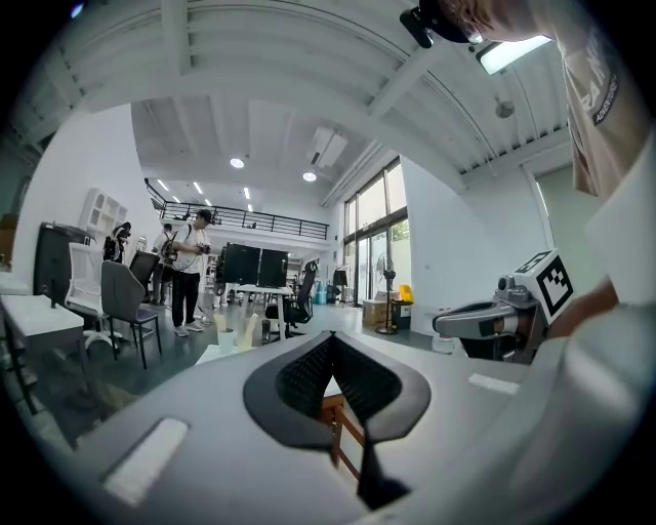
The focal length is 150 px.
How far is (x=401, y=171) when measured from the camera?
11.774ft

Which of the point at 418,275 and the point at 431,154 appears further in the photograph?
the point at 418,275

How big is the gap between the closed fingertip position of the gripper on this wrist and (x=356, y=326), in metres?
2.896

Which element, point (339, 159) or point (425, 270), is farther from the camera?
point (339, 159)

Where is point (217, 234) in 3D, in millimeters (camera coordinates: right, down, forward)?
(-3722, -702, 4486)

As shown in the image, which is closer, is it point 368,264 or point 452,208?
point 452,208

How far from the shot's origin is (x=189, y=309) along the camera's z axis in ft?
5.170

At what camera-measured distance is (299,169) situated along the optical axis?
5140 mm

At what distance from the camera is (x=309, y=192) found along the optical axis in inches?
232.27

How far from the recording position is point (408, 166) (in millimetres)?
2940

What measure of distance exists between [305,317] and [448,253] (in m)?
2.306

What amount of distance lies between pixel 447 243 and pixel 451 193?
33.41 inches

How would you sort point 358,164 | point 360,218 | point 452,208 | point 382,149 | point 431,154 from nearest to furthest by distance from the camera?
point 431,154
point 452,208
point 382,149
point 358,164
point 360,218

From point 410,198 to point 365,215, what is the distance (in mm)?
2090

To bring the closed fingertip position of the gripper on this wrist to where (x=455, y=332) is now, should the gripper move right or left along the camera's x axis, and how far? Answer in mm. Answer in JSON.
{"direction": "right", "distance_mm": 145}

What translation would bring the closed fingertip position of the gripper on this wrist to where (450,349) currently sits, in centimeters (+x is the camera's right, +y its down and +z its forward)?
(132.3, 97.7, 115.7)

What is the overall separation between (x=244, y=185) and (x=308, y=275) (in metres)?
4.774

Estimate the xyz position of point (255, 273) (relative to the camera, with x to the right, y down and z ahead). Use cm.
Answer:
(-83.9, 20.7, 166.1)

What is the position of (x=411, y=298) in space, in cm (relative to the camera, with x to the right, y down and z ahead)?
(152.6, 80.8, 258.5)

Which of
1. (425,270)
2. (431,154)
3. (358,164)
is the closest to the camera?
(431,154)

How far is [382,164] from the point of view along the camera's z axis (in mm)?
4146

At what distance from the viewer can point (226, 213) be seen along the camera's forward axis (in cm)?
494.4

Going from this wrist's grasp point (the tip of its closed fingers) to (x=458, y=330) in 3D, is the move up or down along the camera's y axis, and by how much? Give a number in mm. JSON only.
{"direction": "down", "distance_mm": 37}

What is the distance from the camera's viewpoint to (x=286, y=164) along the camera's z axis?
4.861 m

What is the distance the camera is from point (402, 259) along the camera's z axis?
3.342m

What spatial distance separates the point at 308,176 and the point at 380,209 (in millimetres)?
2917

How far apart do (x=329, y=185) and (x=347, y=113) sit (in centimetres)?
543.3
